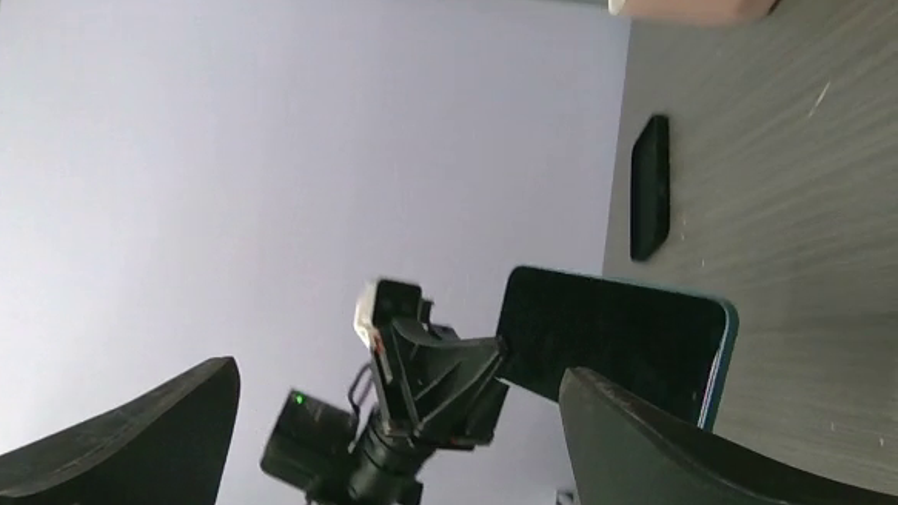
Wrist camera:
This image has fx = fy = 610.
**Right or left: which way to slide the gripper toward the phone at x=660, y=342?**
Right, judging by the image.

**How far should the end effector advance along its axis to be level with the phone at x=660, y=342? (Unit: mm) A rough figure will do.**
Something like 77 millimeters.

